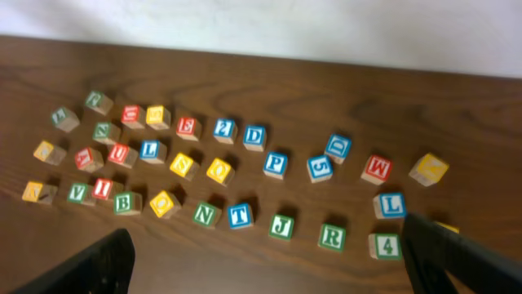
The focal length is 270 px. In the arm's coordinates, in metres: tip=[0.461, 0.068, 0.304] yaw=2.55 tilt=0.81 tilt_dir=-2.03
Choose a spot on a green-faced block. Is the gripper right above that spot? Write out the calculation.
Green-faced block: pixel (281, 227)
Going straight down, the gripper lands at: (288, 248)
Error right in the picture ≈ -0.008 m
Error up in the picture ≈ 0.027 m
Picture right, in the arm's axes = (cos(yaw), sin(yaw)) = (cos(2.55), sin(2.55)) = (-0.830, 0.558)
Picture up, in the arm's axes = (-sin(yaw), cos(yaw)) = (-0.558, -0.830)
Move = error right × picture right + error up × picture up = -0.008 × (-0.830, 0.558) + 0.027 × (-0.558, -0.830) = (-0.008, -0.027) m
Target = tip + move = (0.461, 0.068) + (-0.008, -0.027) = (0.453, 0.041) m
Length of the move = √((-0.008)² + (-0.027)²) = 0.028 m
Lined up (within 0.02 m)? 0.028 ≥ 0.02, so no
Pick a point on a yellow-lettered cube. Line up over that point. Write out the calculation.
Yellow-lettered cube: pixel (220, 171)
Going straight down, the gripper lands at: (288, 248)
Error right in the picture ≈ -0.098 m
Error up in the picture ≈ 0.109 m
Picture right, in the arm's axes = (cos(yaw), sin(yaw)) = (cos(2.55), sin(2.55)) = (-0.830, 0.558)
Picture up, in the arm's axes = (-sin(yaw), cos(yaw)) = (-0.558, -0.830)
Move = error right × picture right + error up × picture up = -0.098 × (-0.830, 0.558) + 0.109 × (-0.558, -0.830) = (0.021, -0.145) m
Target = tip + move = (0.461, 0.068) + (0.021, -0.145) = (0.482, -0.077) m
Length of the move = √(0.021² + (-0.145)²) = 0.147 m
Lined up before moving (within 0.02 m)? 0.147 ≥ 0.02, so no
